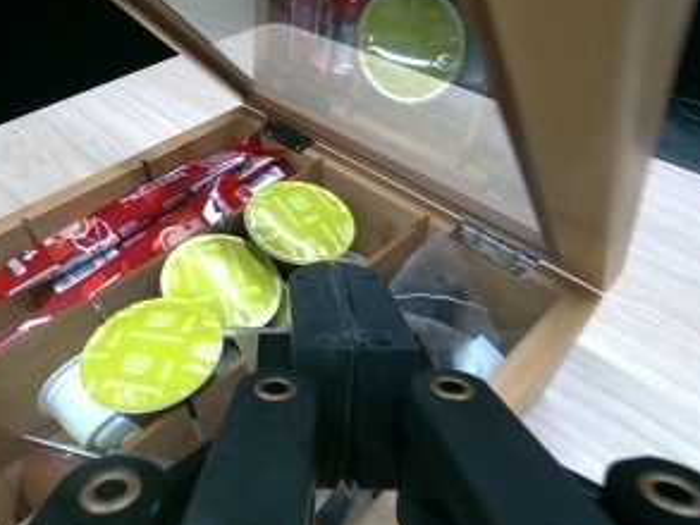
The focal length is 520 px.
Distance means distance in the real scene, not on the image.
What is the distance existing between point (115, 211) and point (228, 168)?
61mm

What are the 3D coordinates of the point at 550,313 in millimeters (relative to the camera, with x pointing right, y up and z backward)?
(78, -20, -214)

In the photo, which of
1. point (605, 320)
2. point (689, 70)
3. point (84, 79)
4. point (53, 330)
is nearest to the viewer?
point (53, 330)

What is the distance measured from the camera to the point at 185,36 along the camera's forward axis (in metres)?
0.243

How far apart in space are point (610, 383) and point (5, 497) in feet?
0.933

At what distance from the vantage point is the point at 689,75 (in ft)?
5.261

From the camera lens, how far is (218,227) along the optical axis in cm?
24.3

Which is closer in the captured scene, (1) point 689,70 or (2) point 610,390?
(2) point 610,390

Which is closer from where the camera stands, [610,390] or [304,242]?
[304,242]

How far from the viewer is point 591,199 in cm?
12.2

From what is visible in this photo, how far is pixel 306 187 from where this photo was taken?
262mm

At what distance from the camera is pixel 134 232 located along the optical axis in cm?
23.9

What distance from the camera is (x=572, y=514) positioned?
5.2 centimetres

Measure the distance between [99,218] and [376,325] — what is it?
193 millimetres

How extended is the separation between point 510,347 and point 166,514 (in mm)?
187

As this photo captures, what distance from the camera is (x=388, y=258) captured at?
0.778 feet

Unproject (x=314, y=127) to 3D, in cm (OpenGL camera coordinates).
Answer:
(-2.0, 7.2, -27.9)

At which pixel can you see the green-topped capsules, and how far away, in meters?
(220, 280), 0.222 meters
